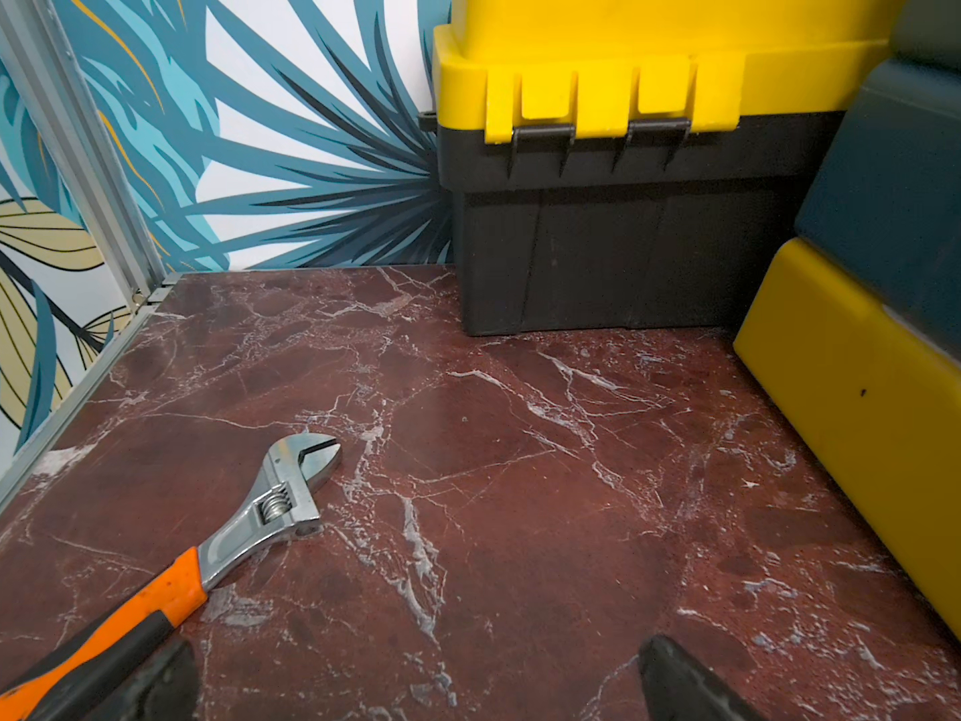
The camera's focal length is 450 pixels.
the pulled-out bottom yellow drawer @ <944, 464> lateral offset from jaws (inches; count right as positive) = +8.0
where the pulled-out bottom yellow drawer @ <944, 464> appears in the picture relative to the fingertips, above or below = above
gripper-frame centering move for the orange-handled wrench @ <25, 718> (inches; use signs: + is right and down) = [-5.5, +3.1]
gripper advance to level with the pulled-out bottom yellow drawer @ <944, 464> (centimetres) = 8.1
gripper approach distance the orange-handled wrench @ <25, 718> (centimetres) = 3.2
